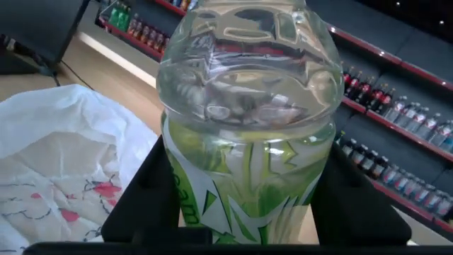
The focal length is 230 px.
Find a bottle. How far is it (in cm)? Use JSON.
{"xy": [425, 129], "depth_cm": 160.7}
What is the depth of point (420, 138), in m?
1.601
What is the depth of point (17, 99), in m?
0.332
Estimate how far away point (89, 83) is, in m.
0.655
